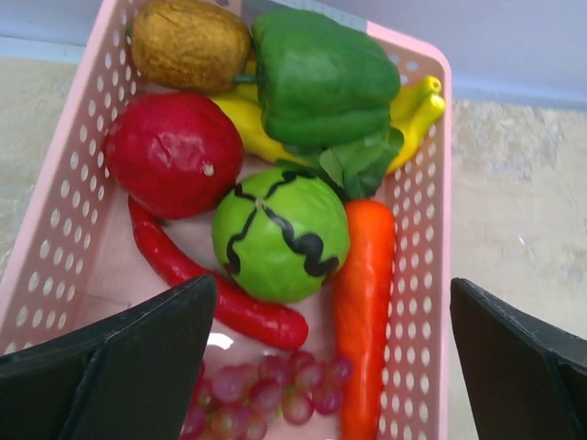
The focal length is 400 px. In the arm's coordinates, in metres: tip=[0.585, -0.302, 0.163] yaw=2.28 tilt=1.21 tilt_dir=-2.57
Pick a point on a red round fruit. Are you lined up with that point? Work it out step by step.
Red round fruit: pixel (173, 144)
Going straight down, the gripper lands at: (278, 316)
Error right in the picture: about -0.069 m
Error up in the picture: about 0.079 m
Picture right, in the arm's axes = (cos(yaw), sin(yaw)) = (cos(2.28), sin(2.28)) = (-0.651, 0.759)
Picture up, in the arm's axes = (-sin(yaw), cos(yaw)) = (-0.759, -0.651)
Move = error right * picture right + error up * picture up = -0.069 * (-0.651, 0.759) + 0.079 * (-0.759, -0.651) = (-0.015, -0.104) m
Goal = tip + move = (0.585, -0.302) + (-0.015, -0.104) = (0.570, -0.406) m
Distance to move = sqrt((-0.015)^2 + (-0.104)^2) = 0.105 m
Lined up (within 0.02 m)? 0.105 >= 0.02, so no
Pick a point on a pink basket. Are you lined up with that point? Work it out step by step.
Pink basket: pixel (77, 276)
Going straight down, the gripper lands at: (278, 316)
Error right in the picture: about -0.113 m
Error up in the picture: about 0.018 m
Picture right, in the arm's axes = (cos(yaw), sin(yaw)) = (cos(2.28), sin(2.28)) = (-0.651, 0.759)
Picture up, in the arm's axes = (-sin(yaw), cos(yaw)) = (-0.759, -0.651)
Move = error right * picture right + error up * picture up = -0.113 * (-0.651, 0.759) + 0.018 * (-0.759, -0.651) = (0.060, -0.097) m
Goal = tip + move = (0.585, -0.302) + (0.060, -0.097) = (0.645, -0.399) m
Distance to move = sqrt(0.060^2 + (-0.097)^2) = 0.114 m
Lined up (within 0.02 m)? 0.114 >= 0.02, so no
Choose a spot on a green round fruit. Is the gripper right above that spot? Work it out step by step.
Green round fruit: pixel (279, 220)
Going straight down, the gripper lands at: (278, 316)
Error right in the picture: about -0.013 m
Error up in the picture: about 0.042 m
Picture right, in the arm's axes = (cos(yaw), sin(yaw)) = (cos(2.28), sin(2.28)) = (-0.651, 0.759)
Picture up, in the arm's axes = (-sin(yaw), cos(yaw)) = (-0.759, -0.651)
Move = error right * picture right + error up * picture up = -0.013 * (-0.651, 0.759) + 0.042 * (-0.759, -0.651) = (-0.023, -0.037) m
Goal = tip + move = (0.585, -0.302) + (-0.023, -0.037) = (0.562, -0.339) m
Distance to move = sqrt((-0.023)^2 + (-0.037)^2) = 0.044 m
Lined up (within 0.02 m)? 0.044 >= 0.02, so no
